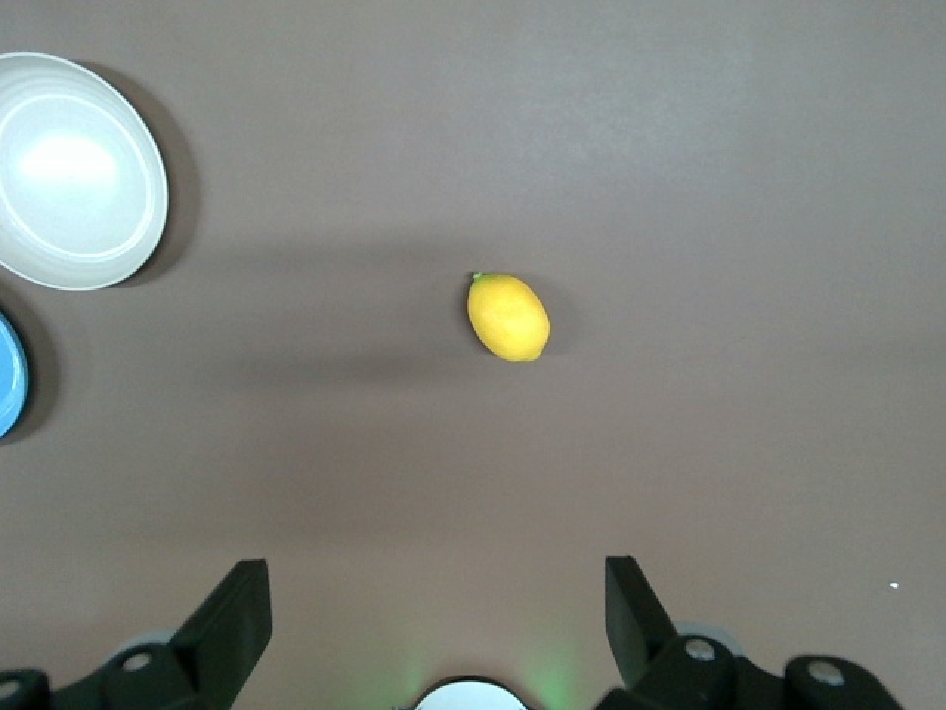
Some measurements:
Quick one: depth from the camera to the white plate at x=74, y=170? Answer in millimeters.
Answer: It's about 514 millimeters away.
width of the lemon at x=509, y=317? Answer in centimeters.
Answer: 7.1 centimeters or so.
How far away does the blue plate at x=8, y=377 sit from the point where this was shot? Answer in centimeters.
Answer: The blue plate at x=8, y=377 sits about 57.0 centimeters away.
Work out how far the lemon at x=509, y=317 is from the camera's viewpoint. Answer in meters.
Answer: I'd say 0.483 meters.
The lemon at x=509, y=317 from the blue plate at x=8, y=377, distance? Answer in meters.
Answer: ~0.509 meters
